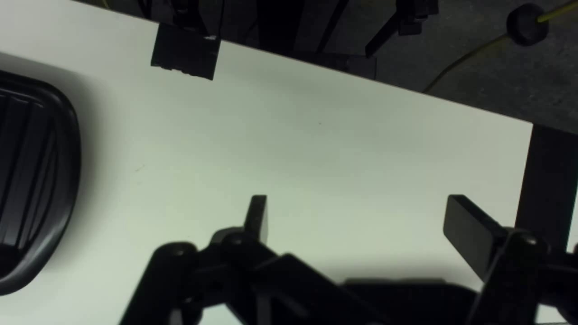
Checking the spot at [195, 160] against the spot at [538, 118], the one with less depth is the spot at [195, 160].
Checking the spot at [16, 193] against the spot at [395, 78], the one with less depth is the spot at [16, 193].
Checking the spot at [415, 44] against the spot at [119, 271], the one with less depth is the spot at [119, 271].
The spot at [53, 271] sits 27 cm from the camera.
